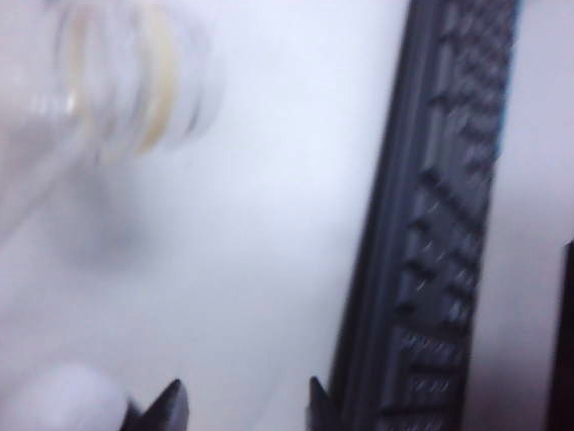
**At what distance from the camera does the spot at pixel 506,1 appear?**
around 0.30 meters

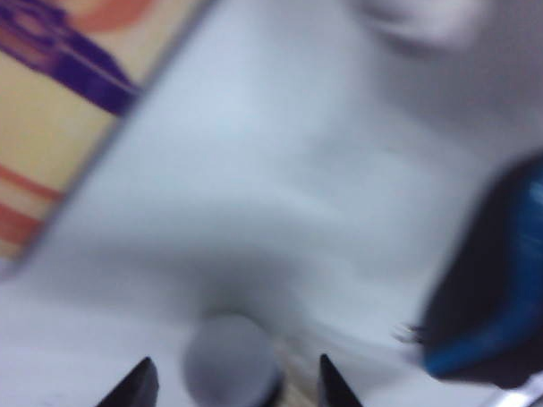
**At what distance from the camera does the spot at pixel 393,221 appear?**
around 0.13 meters

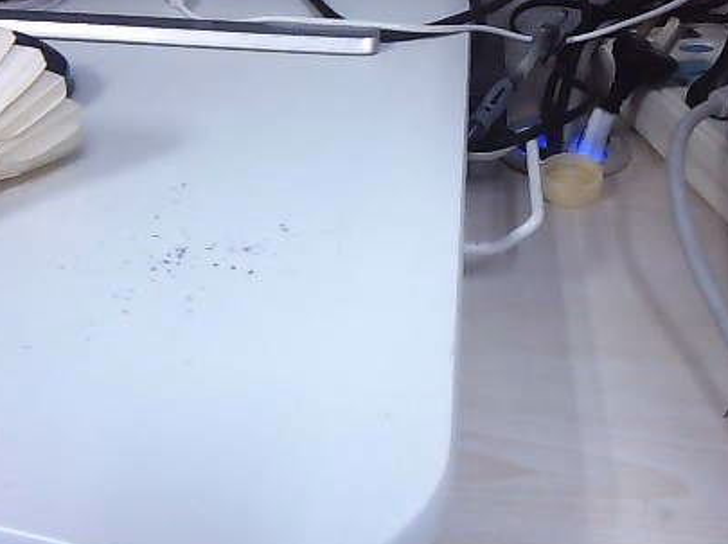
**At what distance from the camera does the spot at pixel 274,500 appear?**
around 0.19 meters

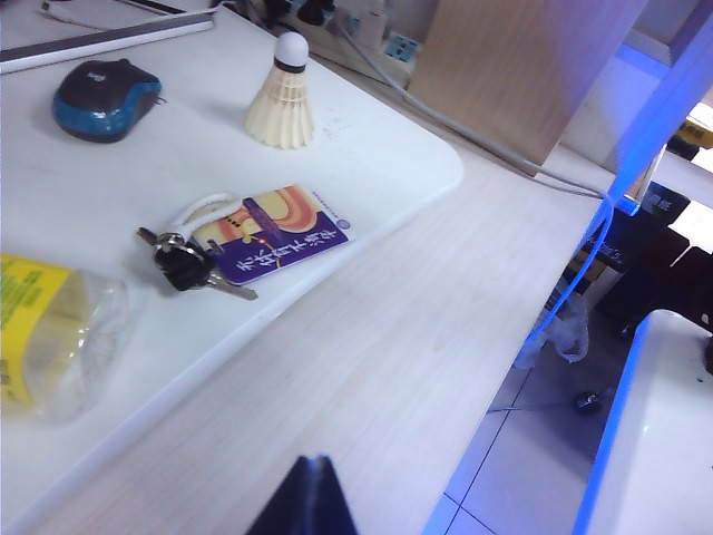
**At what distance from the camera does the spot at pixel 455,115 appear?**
around 0.65 meters

